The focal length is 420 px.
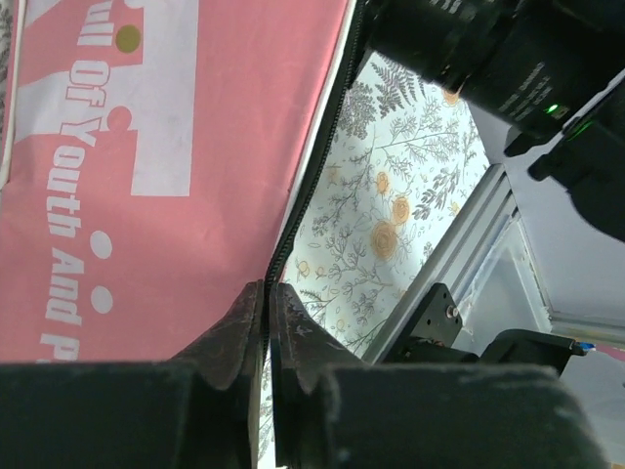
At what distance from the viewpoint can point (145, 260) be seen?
0.157 meters

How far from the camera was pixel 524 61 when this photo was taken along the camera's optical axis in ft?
0.672

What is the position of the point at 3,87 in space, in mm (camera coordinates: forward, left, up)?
(209, 164, 78)

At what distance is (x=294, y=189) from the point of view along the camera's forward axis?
0.474ft

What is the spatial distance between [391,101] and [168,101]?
31.0 centimetres

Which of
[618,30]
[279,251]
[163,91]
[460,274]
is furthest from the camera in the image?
[460,274]

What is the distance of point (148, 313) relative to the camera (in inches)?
6.10

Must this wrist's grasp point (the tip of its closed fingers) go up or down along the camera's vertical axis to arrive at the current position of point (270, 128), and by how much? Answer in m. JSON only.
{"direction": "up", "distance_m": 0.058}

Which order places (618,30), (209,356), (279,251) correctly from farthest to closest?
1. (618,30)
2. (279,251)
3. (209,356)

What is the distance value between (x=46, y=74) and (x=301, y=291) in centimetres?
23.4

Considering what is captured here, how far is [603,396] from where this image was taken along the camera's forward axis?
29.6 cm

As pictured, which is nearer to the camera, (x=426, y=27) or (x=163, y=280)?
(x=163, y=280)

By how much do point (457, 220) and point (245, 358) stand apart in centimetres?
47.9

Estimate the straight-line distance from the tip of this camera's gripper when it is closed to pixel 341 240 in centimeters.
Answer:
23.6

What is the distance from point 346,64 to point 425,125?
0.345 metres

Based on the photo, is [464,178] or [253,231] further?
[464,178]

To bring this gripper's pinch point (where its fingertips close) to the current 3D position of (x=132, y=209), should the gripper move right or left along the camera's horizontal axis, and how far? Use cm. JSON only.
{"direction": "left", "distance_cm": 5.6}

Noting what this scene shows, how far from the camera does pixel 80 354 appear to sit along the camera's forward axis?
0.162m

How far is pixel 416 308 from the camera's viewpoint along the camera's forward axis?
0.454 meters

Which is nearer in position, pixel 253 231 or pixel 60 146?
pixel 253 231

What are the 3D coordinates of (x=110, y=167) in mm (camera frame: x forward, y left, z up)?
(165, 82, 27)

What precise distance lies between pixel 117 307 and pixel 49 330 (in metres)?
0.035

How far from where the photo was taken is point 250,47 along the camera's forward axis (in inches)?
6.02

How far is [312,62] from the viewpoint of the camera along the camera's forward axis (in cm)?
14.6

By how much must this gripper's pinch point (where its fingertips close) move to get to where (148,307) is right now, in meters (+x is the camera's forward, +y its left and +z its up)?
(0.007, 0.048, -0.007)

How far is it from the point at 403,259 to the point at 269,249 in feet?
1.045

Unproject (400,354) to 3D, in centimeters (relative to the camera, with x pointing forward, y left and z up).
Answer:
(42.1, -8.6, -11.8)
